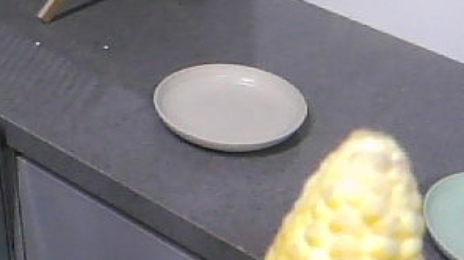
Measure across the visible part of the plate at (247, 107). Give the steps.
True size: about 19.5 cm
Opposite edges: (155, 107), (306, 107)
Size in pixels = 306 - 155 = 151 px
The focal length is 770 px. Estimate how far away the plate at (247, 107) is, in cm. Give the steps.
Depth = focal length * true size / size in pixels = 770 * 19.5 / 151 = 99.4 cm
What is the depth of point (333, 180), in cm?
11.5
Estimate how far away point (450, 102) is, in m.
1.127
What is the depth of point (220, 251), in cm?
85.0
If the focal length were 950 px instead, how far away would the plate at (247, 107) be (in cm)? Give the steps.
Depth = focal length * true size / size in pixels = 950 * 19.5 / 151 = 122.7 cm
